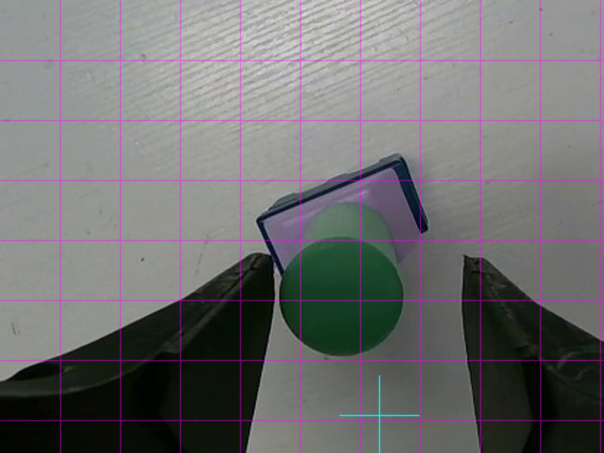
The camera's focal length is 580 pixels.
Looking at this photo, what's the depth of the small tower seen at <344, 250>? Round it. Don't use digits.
Fourteen centimetres

